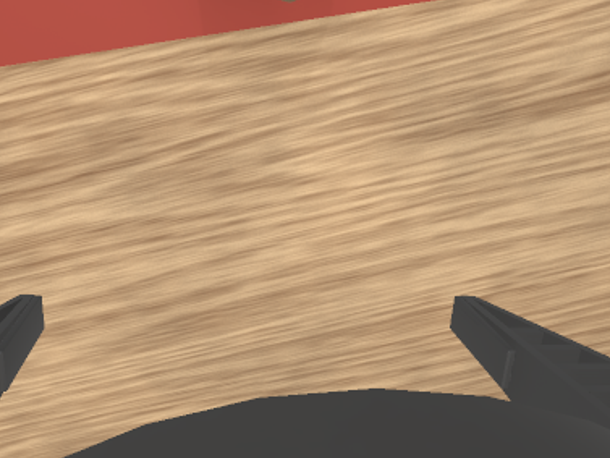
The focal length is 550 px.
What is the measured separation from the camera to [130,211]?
22.6cm

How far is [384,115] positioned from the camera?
228 millimetres

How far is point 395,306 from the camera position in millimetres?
260

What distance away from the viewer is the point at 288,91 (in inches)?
8.63

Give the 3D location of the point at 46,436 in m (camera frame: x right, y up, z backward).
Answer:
(-0.127, -0.102, -0.257)

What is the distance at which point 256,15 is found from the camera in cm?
20.6

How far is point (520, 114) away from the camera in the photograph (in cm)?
23.7

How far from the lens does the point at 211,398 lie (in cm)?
26.3

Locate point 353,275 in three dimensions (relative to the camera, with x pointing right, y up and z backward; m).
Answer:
(0.021, -0.021, -0.251)

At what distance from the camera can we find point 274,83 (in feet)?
0.712

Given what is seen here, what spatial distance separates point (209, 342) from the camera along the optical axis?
0.828ft
